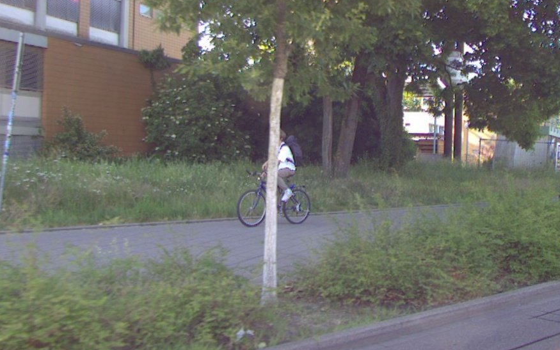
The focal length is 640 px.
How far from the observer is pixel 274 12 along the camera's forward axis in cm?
535

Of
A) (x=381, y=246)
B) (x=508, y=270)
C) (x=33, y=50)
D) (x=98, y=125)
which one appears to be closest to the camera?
(x=381, y=246)

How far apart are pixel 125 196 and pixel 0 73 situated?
11.1m

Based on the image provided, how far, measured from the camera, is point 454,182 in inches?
762

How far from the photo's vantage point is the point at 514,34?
16467mm

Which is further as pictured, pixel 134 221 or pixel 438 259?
pixel 134 221

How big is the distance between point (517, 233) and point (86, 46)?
62.7 feet

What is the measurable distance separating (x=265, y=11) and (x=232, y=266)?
11.9 ft

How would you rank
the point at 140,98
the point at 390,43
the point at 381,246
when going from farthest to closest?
the point at 140,98 > the point at 390,43 > the point at 381,246

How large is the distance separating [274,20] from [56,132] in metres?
17.6

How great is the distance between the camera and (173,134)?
81.4 feet

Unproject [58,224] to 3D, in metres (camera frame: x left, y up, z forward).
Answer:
(3.52, -0.75, 10.40)

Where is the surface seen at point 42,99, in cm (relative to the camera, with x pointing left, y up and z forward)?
(800, 247, 2203)

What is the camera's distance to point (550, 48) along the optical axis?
68.5 feet

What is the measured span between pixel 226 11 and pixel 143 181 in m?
8.97

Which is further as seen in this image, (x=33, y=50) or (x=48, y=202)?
(x=33, y=50)

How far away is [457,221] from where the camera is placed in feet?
27.9

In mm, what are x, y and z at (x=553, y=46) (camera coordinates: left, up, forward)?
(-9741, 4396, 21994)

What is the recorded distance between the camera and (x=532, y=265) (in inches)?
307

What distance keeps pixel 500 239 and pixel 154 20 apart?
4.43m

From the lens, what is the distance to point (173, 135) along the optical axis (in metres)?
25.0

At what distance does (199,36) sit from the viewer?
20.8 ft

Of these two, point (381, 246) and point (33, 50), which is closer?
point (381, 246)
